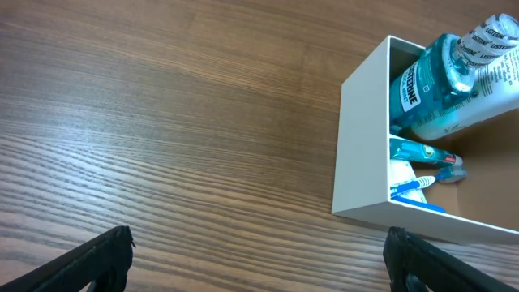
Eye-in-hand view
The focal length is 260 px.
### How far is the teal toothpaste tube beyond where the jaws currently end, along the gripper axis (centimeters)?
21.1

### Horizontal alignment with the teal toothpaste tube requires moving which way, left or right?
right

